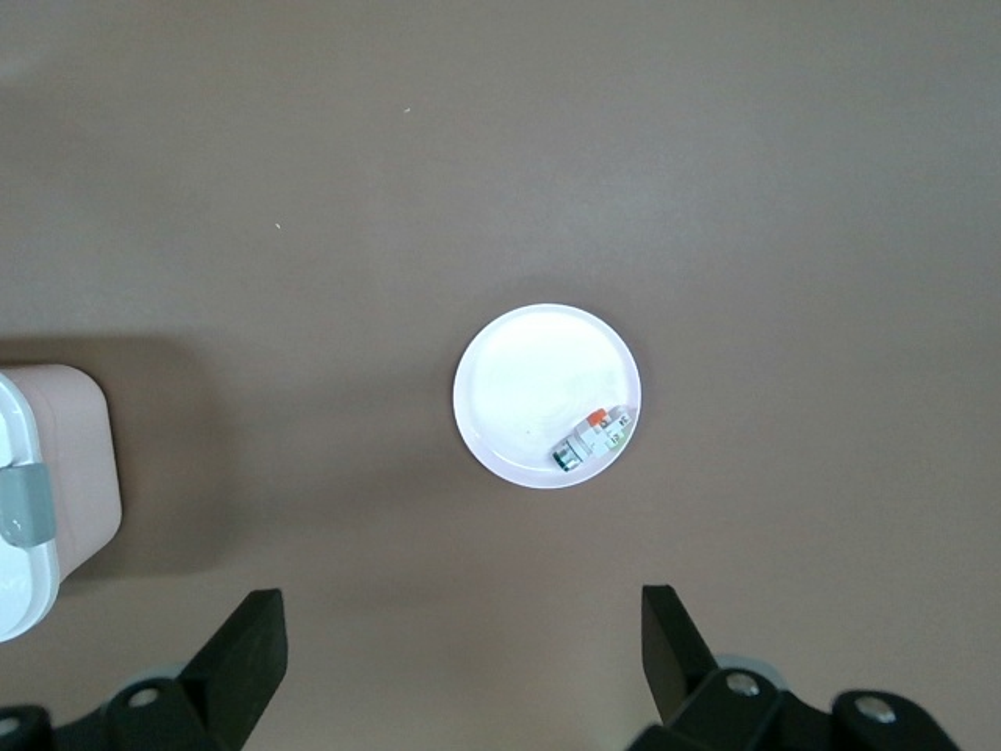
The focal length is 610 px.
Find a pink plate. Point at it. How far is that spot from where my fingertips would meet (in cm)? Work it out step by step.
Where the fingertips would meet: at (464, 598), depth ~ 16.4 cm
Pink plate: at (526, 377), depth ~ 60.6 cm
Ahead = object depth - fingertip depth = 60.6 - 16.4 = 44.2 cm
Right of the fingertips ~ 3.3 cm
Down from the fingertips ~ -6.0 cm
Straight-line distance = sqrt(ahead**2 + right**2 + down**2) = sqrt(44.2**2 + 3.3**2 + (-6.0)**2) = 44.7 cm
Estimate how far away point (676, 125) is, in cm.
57.5
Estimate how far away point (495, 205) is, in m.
0.587
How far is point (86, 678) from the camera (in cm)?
66.2
